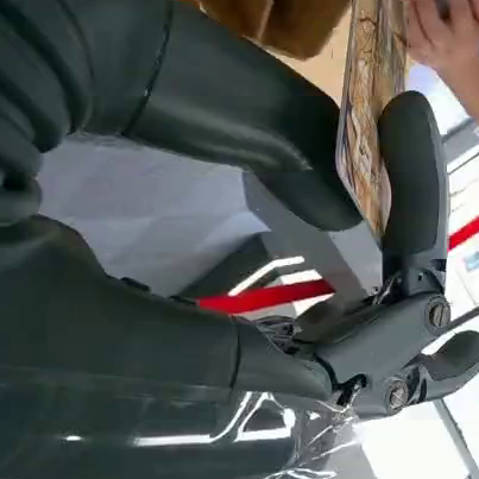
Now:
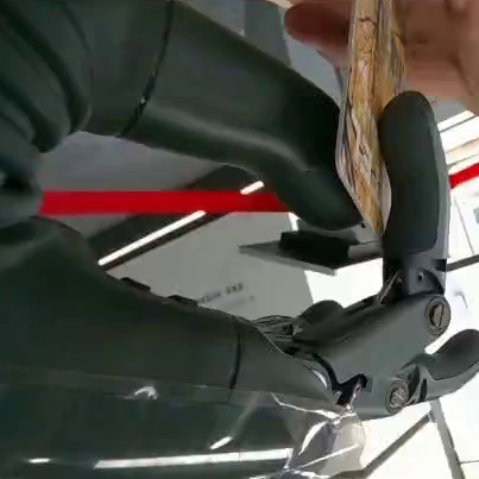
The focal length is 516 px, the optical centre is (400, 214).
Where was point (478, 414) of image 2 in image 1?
out of view
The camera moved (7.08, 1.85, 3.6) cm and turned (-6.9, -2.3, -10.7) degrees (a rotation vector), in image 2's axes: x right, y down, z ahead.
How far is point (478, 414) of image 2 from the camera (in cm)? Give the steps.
Same point in image 1: out of view, so can't triangulate
Depth ≈ 333.4 cm
